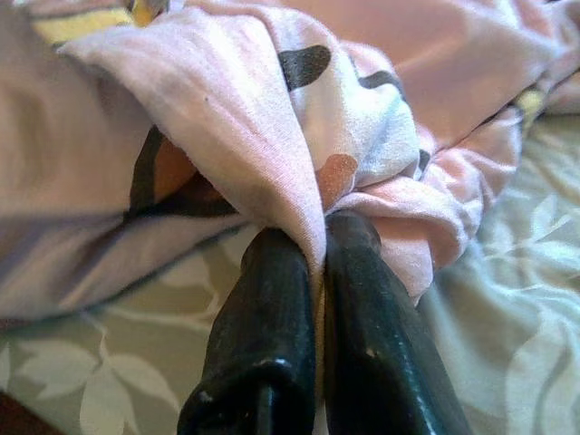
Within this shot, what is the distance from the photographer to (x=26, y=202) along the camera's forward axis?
0.443 feet

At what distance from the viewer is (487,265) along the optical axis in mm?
182

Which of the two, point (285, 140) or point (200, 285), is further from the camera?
point (200, 285)

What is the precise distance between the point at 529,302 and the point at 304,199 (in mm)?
160

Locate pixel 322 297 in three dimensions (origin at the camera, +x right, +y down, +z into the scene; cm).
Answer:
(0.6, 1.6, 7.1)

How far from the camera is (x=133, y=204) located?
0.483ft

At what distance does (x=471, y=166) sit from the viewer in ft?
0.53

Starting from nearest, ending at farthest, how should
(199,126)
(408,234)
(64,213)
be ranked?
(199,126)
(408,234)
(64,213)

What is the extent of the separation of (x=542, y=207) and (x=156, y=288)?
212mm

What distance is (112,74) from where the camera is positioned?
71 mm

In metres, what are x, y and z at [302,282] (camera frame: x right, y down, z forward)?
(0.002, 0.012, 0.063)

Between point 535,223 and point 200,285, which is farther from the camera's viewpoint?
point 535,223

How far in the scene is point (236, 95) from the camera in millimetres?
74

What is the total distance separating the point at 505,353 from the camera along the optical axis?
0.16 metres

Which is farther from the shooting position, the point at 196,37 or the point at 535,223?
the point at 535,223

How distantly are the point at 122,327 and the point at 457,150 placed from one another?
0.558ft

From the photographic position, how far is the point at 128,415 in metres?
0.16

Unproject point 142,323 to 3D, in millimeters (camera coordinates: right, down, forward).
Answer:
(-64, 47, 158)

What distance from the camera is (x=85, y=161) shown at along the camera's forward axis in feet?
0.48

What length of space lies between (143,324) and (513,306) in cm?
17.3

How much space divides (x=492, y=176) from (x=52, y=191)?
0.19 metres

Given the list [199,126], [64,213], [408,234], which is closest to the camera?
[199,126]

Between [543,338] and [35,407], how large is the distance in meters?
0.24
